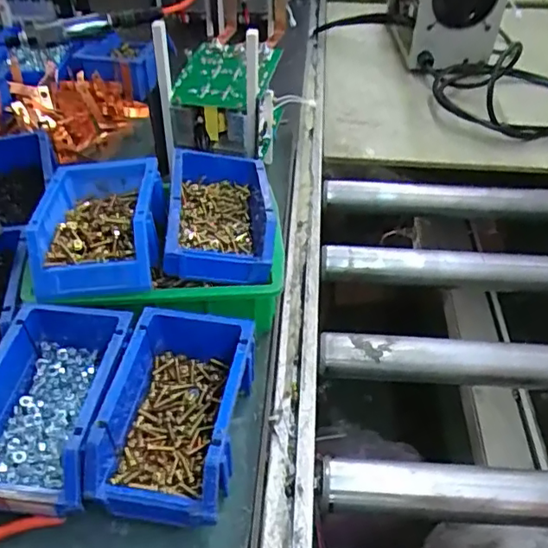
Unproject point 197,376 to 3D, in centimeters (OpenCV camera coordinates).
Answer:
(-7.0, 9.3, 50.2)

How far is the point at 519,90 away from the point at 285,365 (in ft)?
2.375

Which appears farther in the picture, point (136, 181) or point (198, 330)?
point (136, 181)

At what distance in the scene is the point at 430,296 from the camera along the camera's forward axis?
1386 mm

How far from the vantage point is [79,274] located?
1.585 ft

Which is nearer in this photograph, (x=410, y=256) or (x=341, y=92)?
(x=410, y=256)

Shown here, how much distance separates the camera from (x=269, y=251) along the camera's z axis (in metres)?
0.502

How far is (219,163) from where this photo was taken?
1.941ft

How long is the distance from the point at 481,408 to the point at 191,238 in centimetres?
56.4

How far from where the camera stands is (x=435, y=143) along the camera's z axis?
927mm

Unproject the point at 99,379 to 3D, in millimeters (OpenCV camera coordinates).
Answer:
(-137, 83, 434)

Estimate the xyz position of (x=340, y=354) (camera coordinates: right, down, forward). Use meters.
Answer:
(0.072, 0.087, 0.593)

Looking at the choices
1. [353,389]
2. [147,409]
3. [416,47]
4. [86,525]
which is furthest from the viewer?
[353,389]

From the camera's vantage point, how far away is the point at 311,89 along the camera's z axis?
1.002 metres

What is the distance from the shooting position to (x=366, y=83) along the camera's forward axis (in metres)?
1.032

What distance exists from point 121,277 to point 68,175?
151 mm

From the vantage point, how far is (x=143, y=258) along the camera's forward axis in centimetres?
49.9

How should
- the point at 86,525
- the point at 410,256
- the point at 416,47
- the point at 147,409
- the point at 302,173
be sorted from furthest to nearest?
1. the point at 416,47
2. the point at 302,173
3. the point at 410,256
4. the point at 147,409
5. the point at 86,525

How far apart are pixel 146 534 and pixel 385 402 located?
108.8 cm

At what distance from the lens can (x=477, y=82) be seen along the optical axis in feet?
3.287

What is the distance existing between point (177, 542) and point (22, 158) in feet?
1.708

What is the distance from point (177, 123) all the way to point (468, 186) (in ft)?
1.394

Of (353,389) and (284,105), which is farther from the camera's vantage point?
(353,389)
